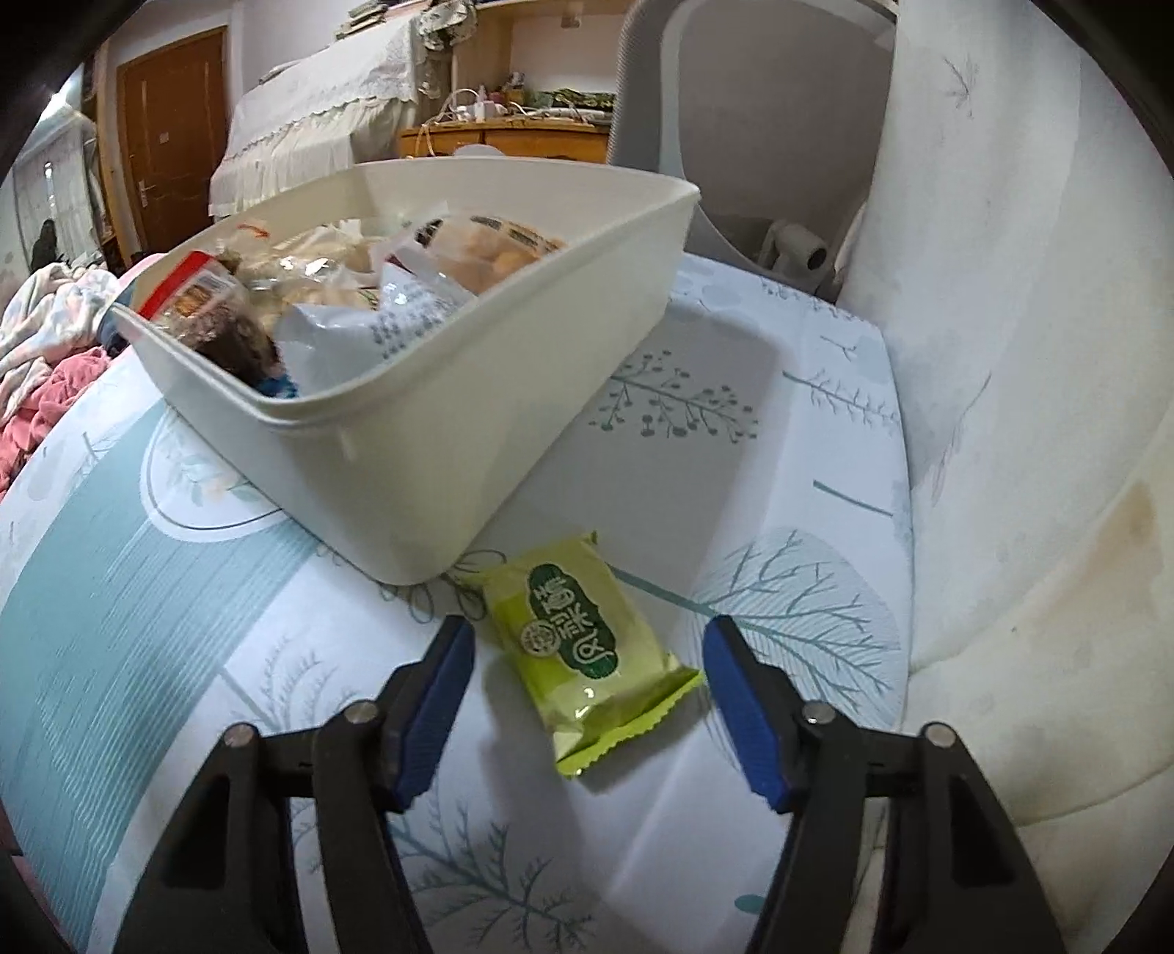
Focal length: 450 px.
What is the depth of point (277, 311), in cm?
20.2
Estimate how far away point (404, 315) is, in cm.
12.2
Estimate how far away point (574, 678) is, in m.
0.12
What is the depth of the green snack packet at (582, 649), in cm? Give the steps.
Physical size ~ 3.9 cm
Opposite edges: (522, 677), (646, 621)
Size in pixels = sqrt((646 - 522)**2 + (677 - 621)**2) = 136 px
Depth = focal length * physical size / size in pixels = 450 * 3.9 / 136 = 12.9 cm
